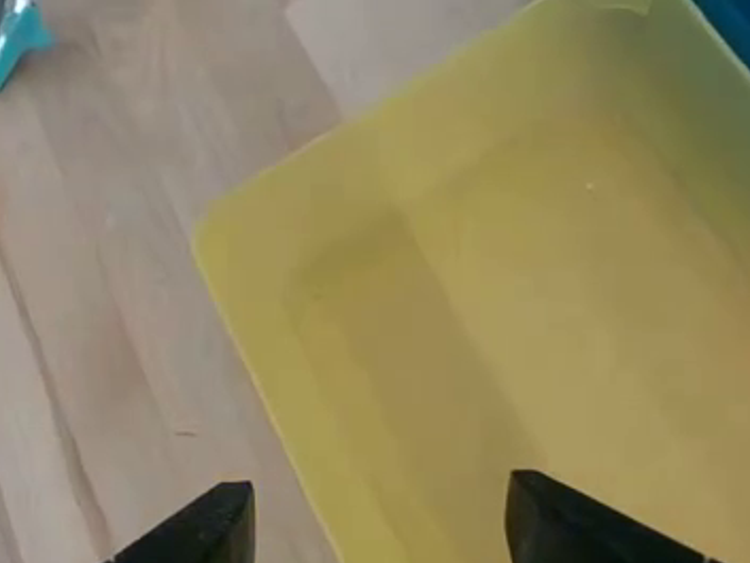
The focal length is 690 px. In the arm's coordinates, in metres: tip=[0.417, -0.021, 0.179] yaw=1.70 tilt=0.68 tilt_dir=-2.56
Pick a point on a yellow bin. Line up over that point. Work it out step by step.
Yellow bin: pixel (557, 279)
Where the gripper would land: (488, 529)
Offset right in the image ≈ 0.034 m
Offset up in the image ≈ 0.099 m
Image right, in the arm's axes = (cos(yaw), sin(yaw)) = (cos(1.70), sin(1.70)) = (-0.129, 0.992)
Image up, in the arm's axes = (-sin(yaw), cos(yaw)) = (-0.992, -0.129)
Move = offset right × image right + offset up × image up = 0.034 × (-0.129, 0.992) + 0.099 × (-0.992, -0.129) = (-0.103, 0.021) m
Target = tip + move = (0.417, -0.021) + (-0.103, 0.021) = (0.314, 0.000) m
Length of the move = √((-0.103)² + 0.021²) = 0.105 m
Lined up before the move (within 0.02 m)? 0.105 ≥ 0.02, so no
